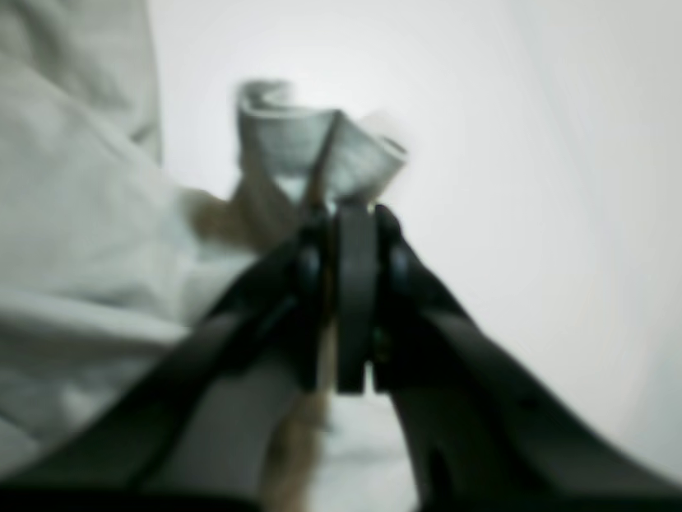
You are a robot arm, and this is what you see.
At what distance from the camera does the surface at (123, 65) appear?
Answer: I'd say 7.3 inches.
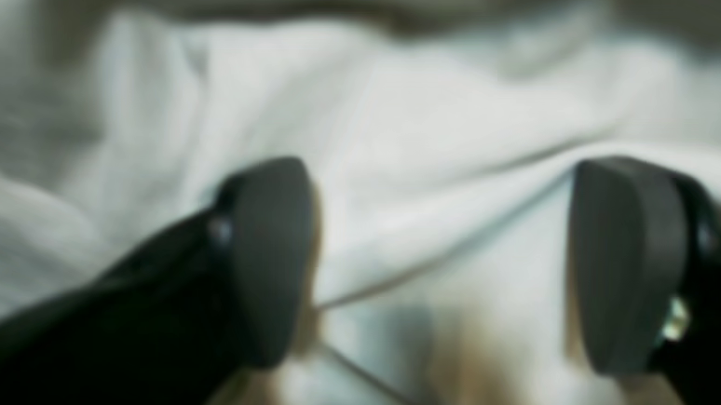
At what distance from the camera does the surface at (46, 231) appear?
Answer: I'd say 5.7 inches.
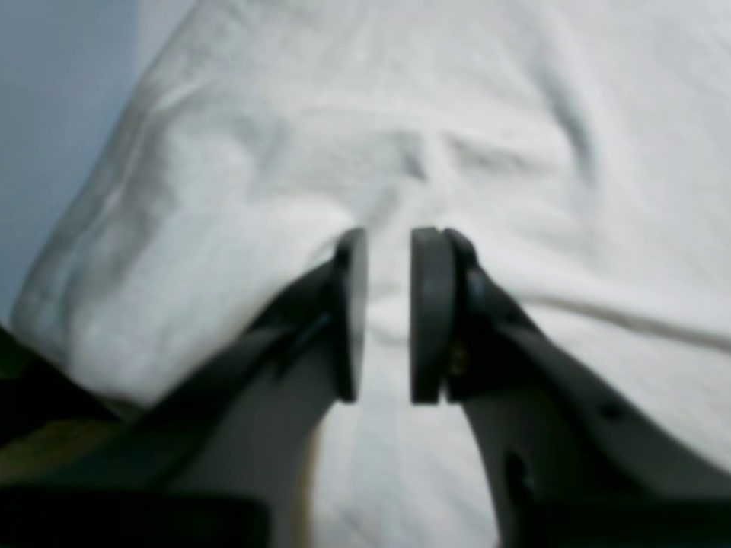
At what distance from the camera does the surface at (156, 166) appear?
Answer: I'd say 6.8 inches.
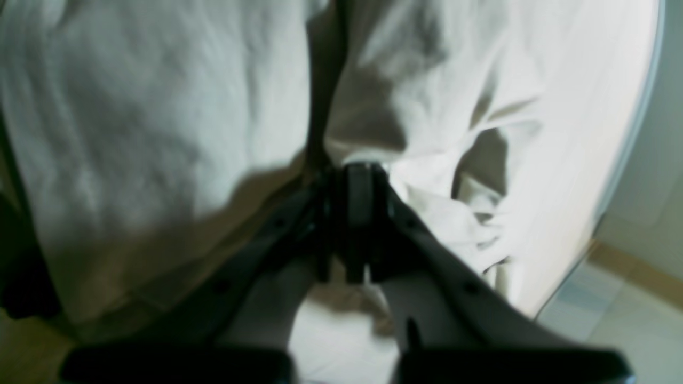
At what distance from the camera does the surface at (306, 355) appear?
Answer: I'd say 7.0 inches.
